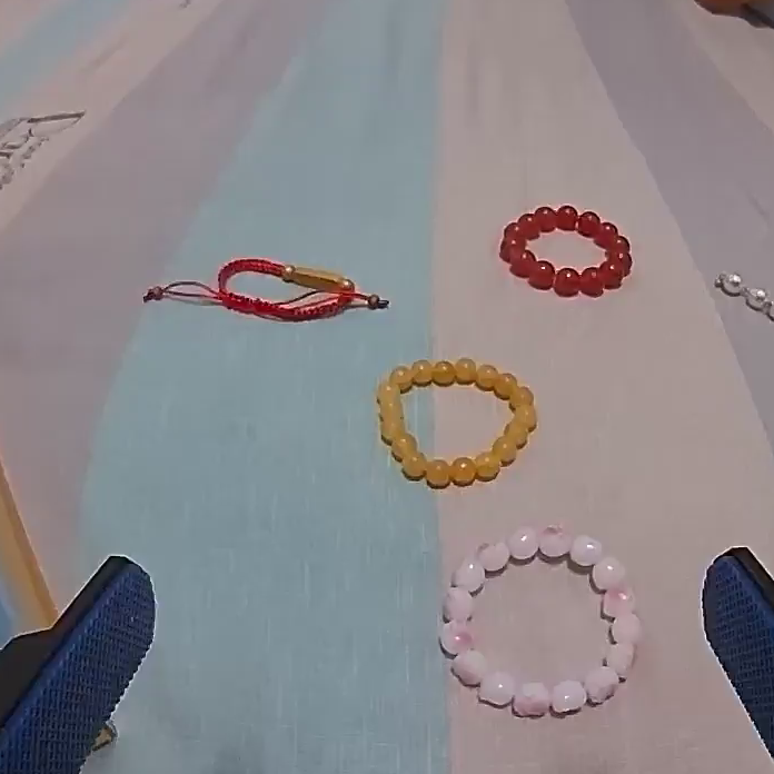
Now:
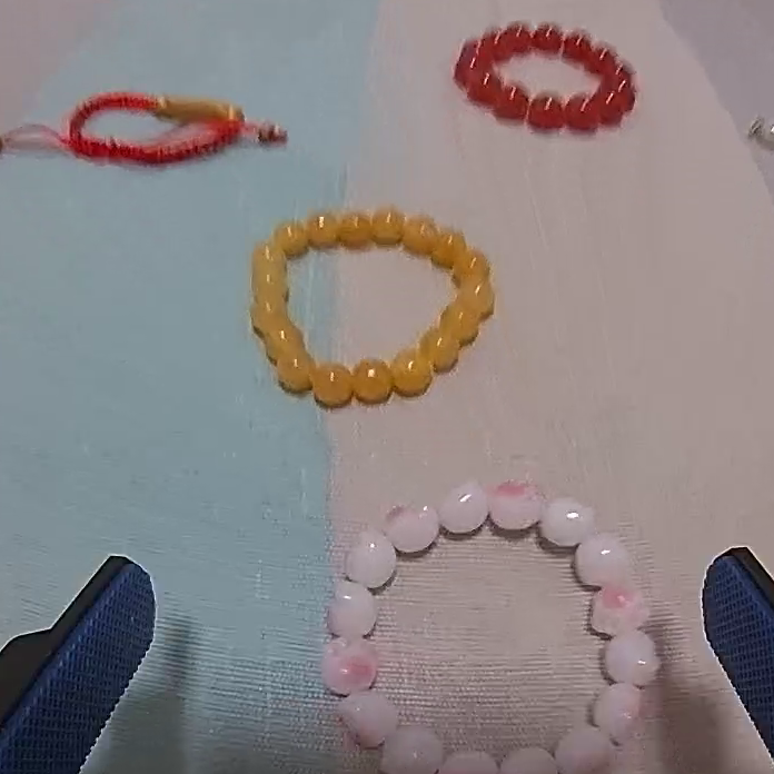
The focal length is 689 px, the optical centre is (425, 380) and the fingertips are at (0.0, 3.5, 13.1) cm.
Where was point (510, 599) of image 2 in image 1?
[553, 598]
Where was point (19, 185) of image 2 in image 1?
[184, 327]
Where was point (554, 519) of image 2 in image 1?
[578, 549]
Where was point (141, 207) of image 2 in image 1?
[286, 351]
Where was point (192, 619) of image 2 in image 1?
[353, 618]
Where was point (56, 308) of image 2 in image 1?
[235, 422]
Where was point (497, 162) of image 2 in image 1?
[535, 321]
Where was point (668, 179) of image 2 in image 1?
[653, 327]
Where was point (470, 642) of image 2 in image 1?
[529, 622]
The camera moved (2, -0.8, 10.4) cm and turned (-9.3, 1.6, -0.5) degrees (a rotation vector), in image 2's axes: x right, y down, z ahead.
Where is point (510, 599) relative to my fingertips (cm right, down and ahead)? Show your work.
In image 1: (553, 598)
Lens distortion: too large to triangulate
Depth by eye ~ 14.6 cm
Right of the camera ~ 1.9 cm
Down from the camera ~ 4.8 cm
From the fingertips = (right, down, depth) - fingertips = (1.9, 4.8, 14.6) - (0.0, 3.5, 13.1) = (1.9, 1.3, 1.5) cm
Is that point where the fingertips would close? maybe
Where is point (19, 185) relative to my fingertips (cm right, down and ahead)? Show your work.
In image 1: (184, 327)
Lens distortion: too large to triangulate
Depth by eye ~ 21.7 cm
Right of the camera ~ -15.2 cm
Down from the camera ~ -7.3 cm
From the fingertips = (right, down, depth) - fingertips = (-15.2, -7.3, 21.7) - (0.0, 3.5, 13.1) = (-15.2, -10.8, 8.6) cm
Is that point where the fingertips would close? no
